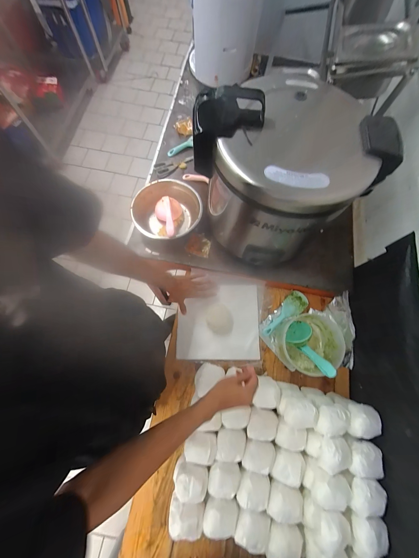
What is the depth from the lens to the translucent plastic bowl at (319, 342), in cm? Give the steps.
Edge pixels: (273, 343), (345, 343)
Physical size across the view: about 21.6 cm
Size in pixels = 345 - 273 = 72 px
Focal length: about 220 px
Distance from the camera = focal length * physical size / size in pixels = 220 * 21.6 / 72 = 66.0 cm
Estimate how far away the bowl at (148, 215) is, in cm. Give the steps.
Edge pixels: (130, 209), (202, 209)
Physical size across the view: about 25.6 cm
Size in pixels = 202 - 130 = 72 px
Distance from the camera = focal length * physical size / size in pixels = 220 * 25.6 / 72 = 78.2 cm
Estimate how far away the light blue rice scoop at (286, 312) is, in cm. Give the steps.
Edge pixels: (261, 333), (305, 296)
Physical size across the view: about 19.4 cm
Size in pixels = sqrt((305 - 261)^2 + (333 - 296)^2) = 57 px
Distance from the camera = focal length * physical size / size in pixels = 220 * 19.4 / 57 = 74.9 cm
